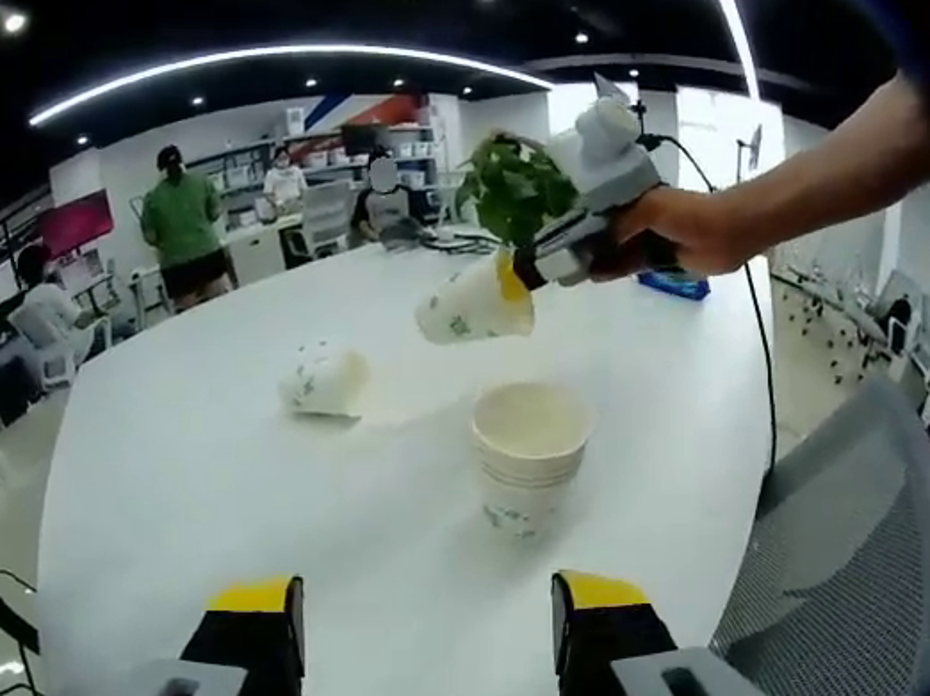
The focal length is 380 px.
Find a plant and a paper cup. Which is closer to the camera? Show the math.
Plant: pixel (517, 189), depth ≈ 67.7 cm
Paper cup: pixel (467, 310), depth ≈ 29.6 cm
Comparison: 29.6 < 67.7
Closer to the camera: paper cup
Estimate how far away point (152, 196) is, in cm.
150.2
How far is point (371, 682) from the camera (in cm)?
19.0
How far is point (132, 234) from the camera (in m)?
2.858
